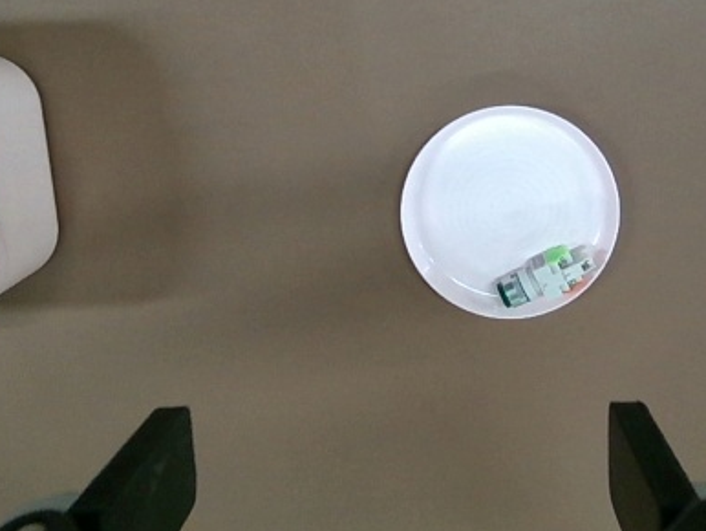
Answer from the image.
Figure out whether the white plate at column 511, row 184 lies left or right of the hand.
right
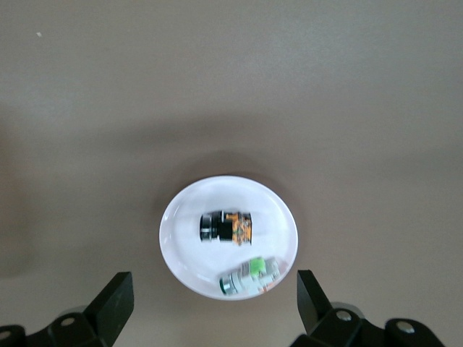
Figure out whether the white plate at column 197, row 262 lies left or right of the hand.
left
